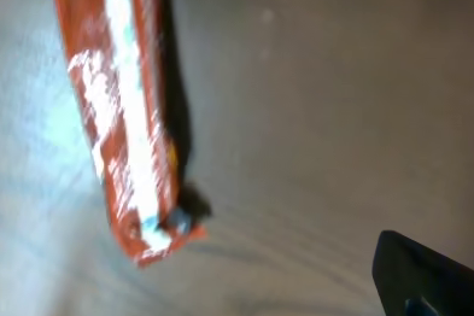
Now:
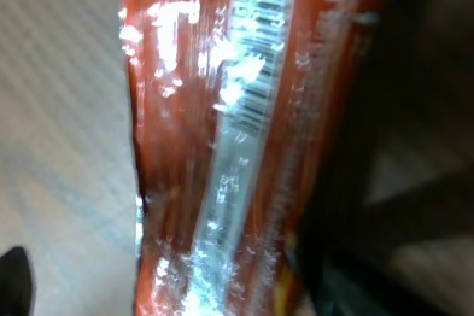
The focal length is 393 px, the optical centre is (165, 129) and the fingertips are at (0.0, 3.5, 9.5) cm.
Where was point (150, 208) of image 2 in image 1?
[100, 149]
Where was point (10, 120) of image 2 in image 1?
out of view
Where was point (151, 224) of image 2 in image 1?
[104, 158]
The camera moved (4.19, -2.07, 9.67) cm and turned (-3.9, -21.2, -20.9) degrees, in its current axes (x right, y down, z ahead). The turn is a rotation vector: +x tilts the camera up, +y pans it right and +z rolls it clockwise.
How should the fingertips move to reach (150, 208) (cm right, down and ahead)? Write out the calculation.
Same point in image 1: (100, 149)
Lens distortion: small
With the camera's turn undone = (100, 149) rotated by (3.9, 21.2, 20.9) degrees = (246, 125)
Shift in x = 246 - 150 = 96 px
Pixels from centre = 246 - 165 = 81 px
Depth = (focal length * move right - pixels from centre * move ahead) / shift = (393 * 4.19 - 81 * 9.67) / 96 = (1646.67 - 783.27) / 96 = 863.4 / 96 = 9.0 cm
Right of the camera = (x - centre x) * depth / focal length = (150 - 165) * 9.0 / 393 = -0.3 cm
Down from the camera = (y - centre y) * depth / focal length = (208 - 129) * 9.0 / 393 = 1.8 cm
From the fingertips = (right, down, depth) - fingertips = (-0.3, 1.8, 9.0) - (0.0, 3.5, 9.5) = (-0.3, -1.7, -0.5) cm
Would the fingertips close on that exact spot? maybe
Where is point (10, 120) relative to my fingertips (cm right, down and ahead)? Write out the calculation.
Same point in image 1: out of view, so can't triangulate
Depth ≈ 15.0 cm
Right of the camera = (x - centre x) * depth / focal length = (10 - 165) * 15.0 / 393 = -5.9 cm
Down from the camera = (y - centre y) * depth / focal length = (120 - 129) * 15.0 / 393 = -0.3 cm
From the fingertips = (right, down, depth) - fingertips = (-5.9, -0.3, 15.0) - (0.0, 3.5, 9.5) = (-5.9, -3.8, 5.5) cm
Would the fingertips close on that exact spot? no
